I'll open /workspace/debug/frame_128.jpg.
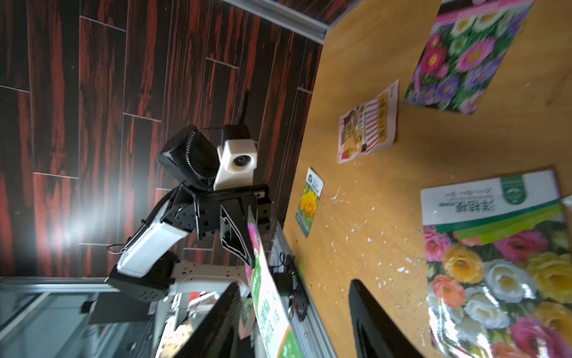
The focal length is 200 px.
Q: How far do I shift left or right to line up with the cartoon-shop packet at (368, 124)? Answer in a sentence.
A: I need to move sideways to line up with the cartoon-shop packet at (368, 124), and the move is 15.5 centimeters right.
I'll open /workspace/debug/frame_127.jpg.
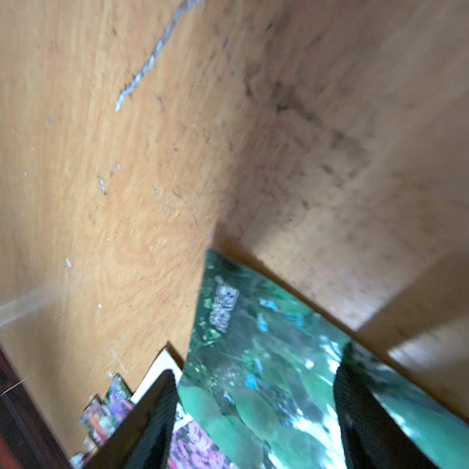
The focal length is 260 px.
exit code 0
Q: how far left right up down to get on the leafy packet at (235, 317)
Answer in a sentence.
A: The sideways and vertical offset from the gripper's axis to the leafy packet at (235, 317) is 0.7 centimeters left and 0.5 centimeters up.
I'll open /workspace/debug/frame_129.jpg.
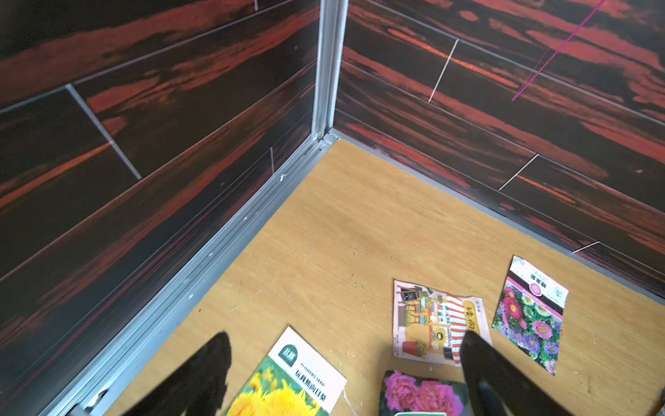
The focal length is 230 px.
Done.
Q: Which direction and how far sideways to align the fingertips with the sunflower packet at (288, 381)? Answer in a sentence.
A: Laterally, the sunflower packet at (288, 381) lies away from the gripper tips by 7.4 centimeters left.
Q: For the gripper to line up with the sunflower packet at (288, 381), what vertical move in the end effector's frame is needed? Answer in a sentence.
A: In the gripper frame, the vertical correction needed to align with the sunflower packet at (288, 381) is 26.1 centimeters down.
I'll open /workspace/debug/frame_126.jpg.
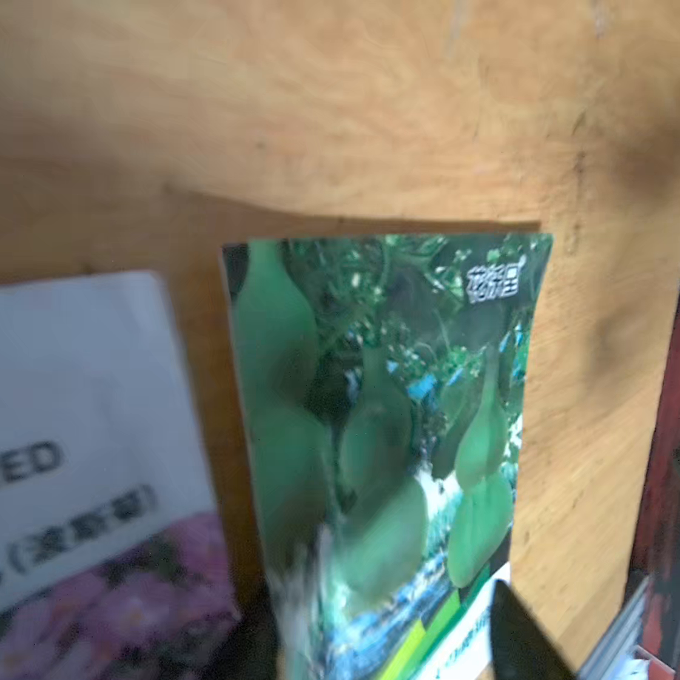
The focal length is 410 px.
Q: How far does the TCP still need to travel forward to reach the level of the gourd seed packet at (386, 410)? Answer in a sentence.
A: In the gripper's forward direction, the gap from the tips to the gourd seed packet at (386, 410) measures 2.4 centimeters.
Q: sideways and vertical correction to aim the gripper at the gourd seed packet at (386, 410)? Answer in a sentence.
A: Pointing the fingers straight at the gourd seed packet at (386, 410) calls for a shift of 0.2 centimeters right and 3.4 centimeters up.
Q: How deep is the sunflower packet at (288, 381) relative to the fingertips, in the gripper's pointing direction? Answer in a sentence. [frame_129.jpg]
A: Ignoring sideways offset, the sunflower packet at (288, 381) is ahead of the fingertips along the tool axis by 12.9 centimeters.
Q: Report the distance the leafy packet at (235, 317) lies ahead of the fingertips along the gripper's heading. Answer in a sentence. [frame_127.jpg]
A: Ignoring sideways offset, the leafy packet at (235, 317) is ahead of the fingertips along the tool axis by 2.6 centimeters.
